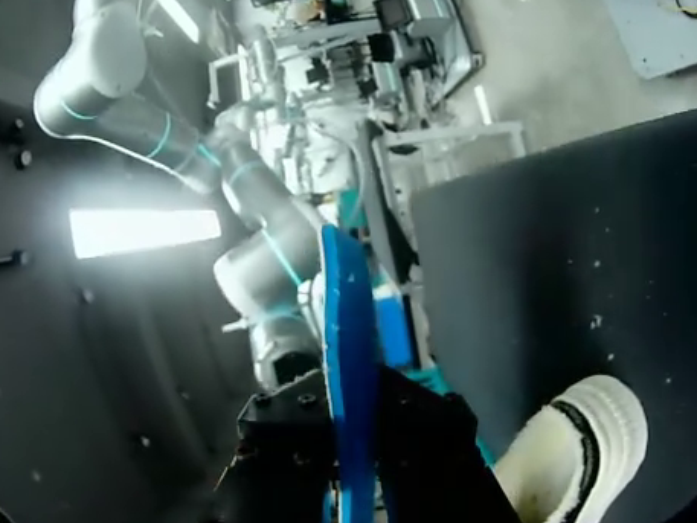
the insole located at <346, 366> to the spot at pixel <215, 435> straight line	4.35 metres.
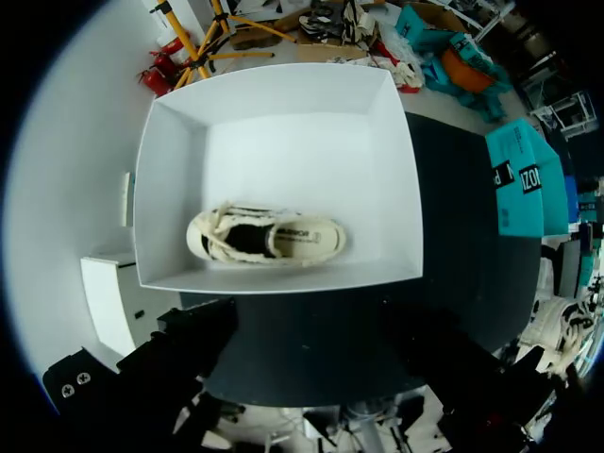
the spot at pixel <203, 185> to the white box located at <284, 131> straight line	0.19 metres.
